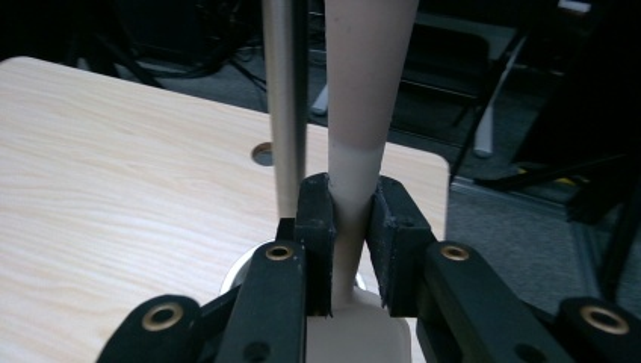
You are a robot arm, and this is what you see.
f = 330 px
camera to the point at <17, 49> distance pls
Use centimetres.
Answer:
Approx. 112.7 cm
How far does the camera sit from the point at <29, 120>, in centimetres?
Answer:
Approx. 49.2 cm
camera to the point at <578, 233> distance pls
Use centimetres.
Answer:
Approx. 113.7 cm
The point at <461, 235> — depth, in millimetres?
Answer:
Approx. 1124 mm
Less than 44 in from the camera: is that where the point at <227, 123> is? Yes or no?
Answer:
Yes
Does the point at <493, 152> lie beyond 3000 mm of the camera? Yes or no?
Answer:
No
